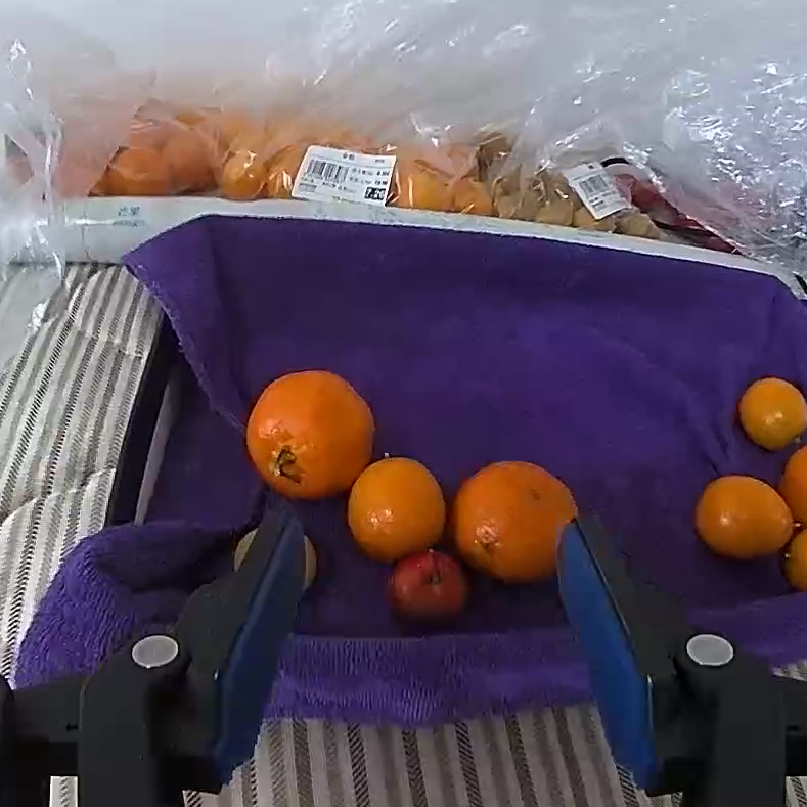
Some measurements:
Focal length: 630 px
Q: With a gradient filter shading the upper part of the frame, which of the small red fruit at x=428, y=589 or the orange fruit at x=308, y=437 receives heavier shading?
(a) the small red fruit (b) the orange fruit
A: b
Q: If the orange fruit at x=308, y=437 were set centered on the small red fruit at x=428, y=589, would some of the small red fruit at x=428, y=589 still show around it when seen from above?
(a) no (b) yes
A: a
Q: If an object sitting exactly at the photo's centre swapped places with the purple towel at x=592, y=363, which way would that object move, right or left?
(a) right (b) left
A: a
Q: Which way should the purple towel at x=592, y=363 slide to get closer to the centre of the photo, right or left?
(a) right (b) left
A: b
